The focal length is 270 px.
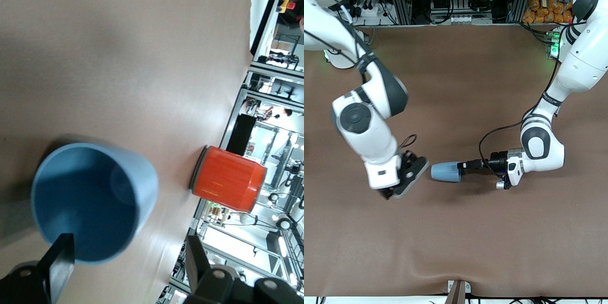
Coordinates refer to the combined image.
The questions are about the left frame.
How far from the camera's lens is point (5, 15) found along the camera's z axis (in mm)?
123

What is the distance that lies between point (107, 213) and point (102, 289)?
0.759ft

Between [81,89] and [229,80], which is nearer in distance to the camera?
[81,89]

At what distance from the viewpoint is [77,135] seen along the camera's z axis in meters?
0.209

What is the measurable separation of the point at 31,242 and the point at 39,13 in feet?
0.521

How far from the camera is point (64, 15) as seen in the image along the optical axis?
6.12 inches

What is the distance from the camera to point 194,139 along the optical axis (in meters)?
0.686

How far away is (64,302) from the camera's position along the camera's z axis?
0.956 ft

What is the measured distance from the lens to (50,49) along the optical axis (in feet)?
0.506

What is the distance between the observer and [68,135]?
0.198 meters

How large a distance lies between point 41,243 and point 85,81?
134 millimetres

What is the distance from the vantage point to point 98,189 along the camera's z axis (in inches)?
9.70

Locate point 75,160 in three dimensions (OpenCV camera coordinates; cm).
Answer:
(-6.1, 0.6, 21.0)

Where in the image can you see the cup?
(93, 201)

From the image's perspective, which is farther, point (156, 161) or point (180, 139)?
point (180, 139)

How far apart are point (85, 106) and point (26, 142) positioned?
0.191 ft

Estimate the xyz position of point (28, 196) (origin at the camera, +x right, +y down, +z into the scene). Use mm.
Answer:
(-85, 31, 179)
